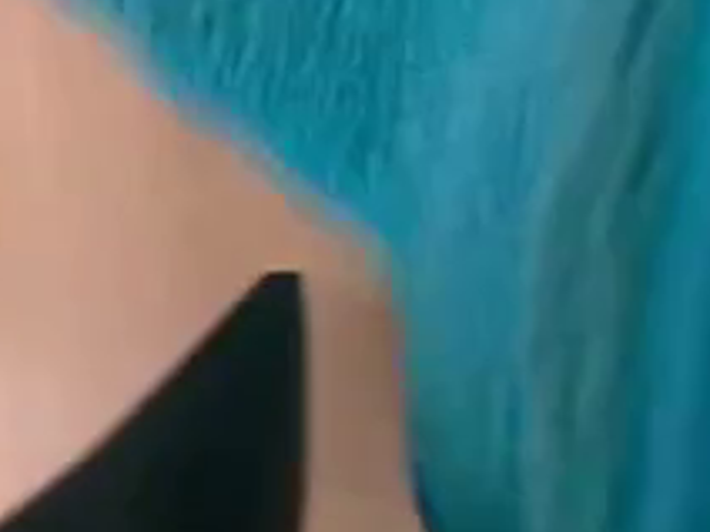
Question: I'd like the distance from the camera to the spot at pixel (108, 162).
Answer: Roughly 0.126 m.

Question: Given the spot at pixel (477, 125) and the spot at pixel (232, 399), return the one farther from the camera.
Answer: The spot at pixel (477, 125).

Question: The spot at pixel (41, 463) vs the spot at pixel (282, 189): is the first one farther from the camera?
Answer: Yes.

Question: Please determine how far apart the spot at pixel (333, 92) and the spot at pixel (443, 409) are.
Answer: Roughly 0.032 m.

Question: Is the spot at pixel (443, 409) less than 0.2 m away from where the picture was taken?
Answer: Yes.

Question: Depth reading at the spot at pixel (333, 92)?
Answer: Roughly 0.106 m.

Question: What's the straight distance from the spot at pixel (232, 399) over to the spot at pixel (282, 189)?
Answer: Roughly 0.039 m.

